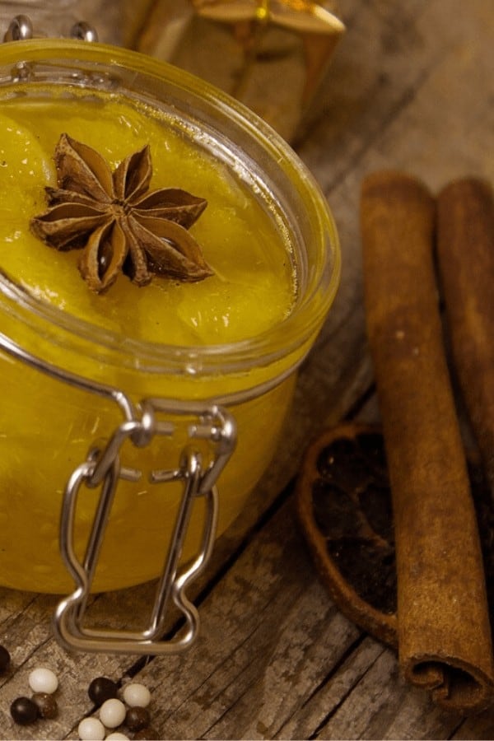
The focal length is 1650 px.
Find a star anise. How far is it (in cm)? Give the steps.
Pixel: (119, 219)
Edges: (57, 181), (212, 272)
Span in the image = √((212 - 57)² + (272 - 181)²) = 180 px
Physical span ≈ 2.9 cm
Depth = focal length × physical span / span in the image = 1650 × 2.9 / 180 = 26.6 cm
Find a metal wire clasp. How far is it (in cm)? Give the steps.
Pixel: (172, 571)
Edges: (103, 650), (187, 403)
Span in the image = √((187 - 103)² + (650 - 403)²) = 261 px
Physical span ≈ 3.8 cm
Depth = focal length × physical span / span in the image = 1650 × 3.8 / 261 = 24.0 cm
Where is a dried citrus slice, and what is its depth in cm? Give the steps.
Pixel: (352, 524)
Edges: (336, 427), (370, 633)
Span in the image = √((370 - 336)² + (633 - 427)²) = 209 px
Physical span ≈ 3.8 cm
Depth = focal length × physical span / span in the image = 1650 × 3.8 / 209 = 30.0 cm
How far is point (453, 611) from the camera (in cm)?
28.3
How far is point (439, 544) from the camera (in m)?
0.29
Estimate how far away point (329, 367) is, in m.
0.34
